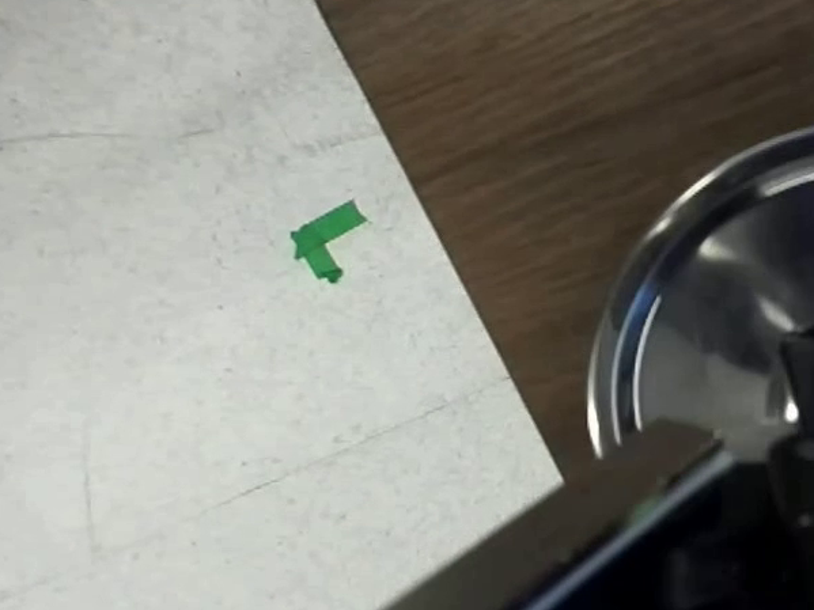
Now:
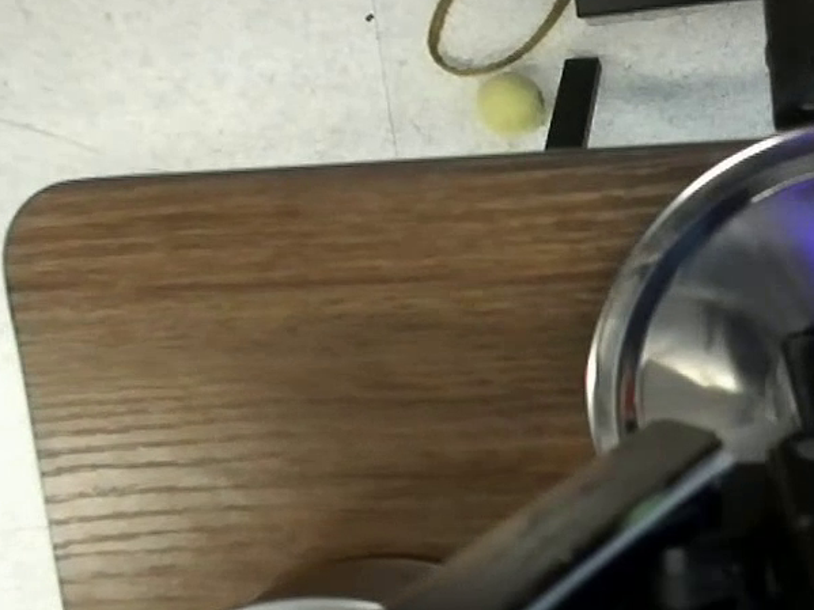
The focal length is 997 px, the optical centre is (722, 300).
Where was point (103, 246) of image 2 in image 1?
out of view
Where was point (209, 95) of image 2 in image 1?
[212, 41]
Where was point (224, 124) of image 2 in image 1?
[238, 65]
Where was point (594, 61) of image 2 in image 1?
out of view
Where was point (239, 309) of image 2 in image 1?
out of view
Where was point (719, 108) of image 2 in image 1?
out of view
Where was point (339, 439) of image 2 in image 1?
[685, 77]
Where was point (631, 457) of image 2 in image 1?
on the gripper
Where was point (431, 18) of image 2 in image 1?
out of view
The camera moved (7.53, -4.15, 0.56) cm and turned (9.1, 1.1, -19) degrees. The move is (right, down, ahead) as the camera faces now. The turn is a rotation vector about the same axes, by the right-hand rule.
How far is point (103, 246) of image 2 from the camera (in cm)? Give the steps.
In image 1: out of view, so can't triangulate
Depth by eye ≈ 19.8 cm
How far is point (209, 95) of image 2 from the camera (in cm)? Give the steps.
In image 1: (212, 41)
Lens distortion: small
Without the rotation = (212, 41) rotated by (-9.1, -1.1, 19) degrees = (293, 52)
Parallax in x = 293 − 209 = 84 px
Pixels from centre = 293 − 722 = -429 px
Depth = (focal length × move right − pixels from centre × move ahead) / parallax = (997 × 7.53 − (-429) × 0.56) / 84 = (7507.41 − (-240.24)) / 84 = 7747.65 / 84 = 92.2 cm
